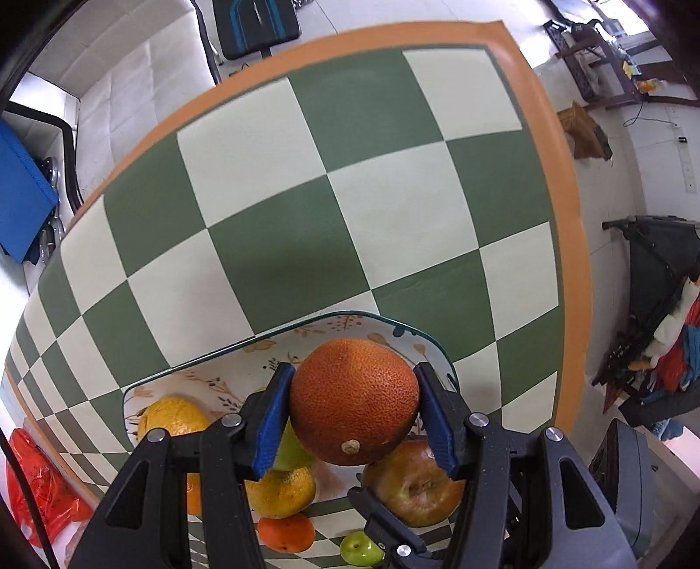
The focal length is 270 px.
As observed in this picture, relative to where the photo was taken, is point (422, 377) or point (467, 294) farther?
point (467, 294)

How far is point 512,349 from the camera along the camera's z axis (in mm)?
190

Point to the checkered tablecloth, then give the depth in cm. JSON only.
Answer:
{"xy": [306, 210], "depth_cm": 15.0}

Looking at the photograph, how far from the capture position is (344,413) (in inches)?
3.30

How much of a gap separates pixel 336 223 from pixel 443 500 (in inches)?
6.74

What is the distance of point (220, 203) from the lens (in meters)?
0.143

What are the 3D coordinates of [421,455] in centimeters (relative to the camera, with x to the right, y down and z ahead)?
(3.8, 8.8, 12.7)

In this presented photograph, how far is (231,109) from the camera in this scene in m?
0.126

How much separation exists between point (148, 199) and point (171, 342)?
10.3 centimetres

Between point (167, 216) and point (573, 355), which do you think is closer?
point (167, 216)

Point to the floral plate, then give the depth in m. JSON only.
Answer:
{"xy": [346, 326], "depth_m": 0.153}

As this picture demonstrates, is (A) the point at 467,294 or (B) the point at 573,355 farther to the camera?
(B) the point at 573,355

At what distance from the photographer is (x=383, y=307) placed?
0.169m

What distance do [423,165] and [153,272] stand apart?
19.3 centimetres

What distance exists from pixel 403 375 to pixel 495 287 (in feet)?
0.396

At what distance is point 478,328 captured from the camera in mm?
181

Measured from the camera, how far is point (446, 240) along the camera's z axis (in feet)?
0.531

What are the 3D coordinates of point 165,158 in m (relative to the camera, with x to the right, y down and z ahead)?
(-0.125, -0.092, 0.129)

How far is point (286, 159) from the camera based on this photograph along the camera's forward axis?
14.0 cm
